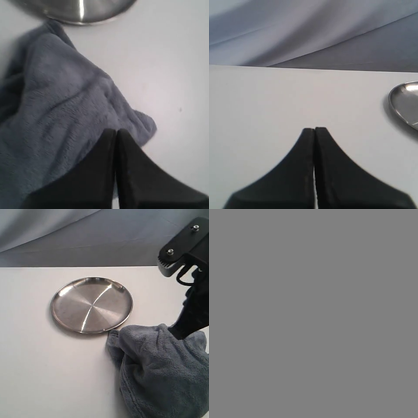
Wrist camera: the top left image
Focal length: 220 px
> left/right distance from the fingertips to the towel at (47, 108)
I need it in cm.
left by 6.6
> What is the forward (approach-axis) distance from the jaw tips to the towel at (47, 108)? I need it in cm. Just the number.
9.9
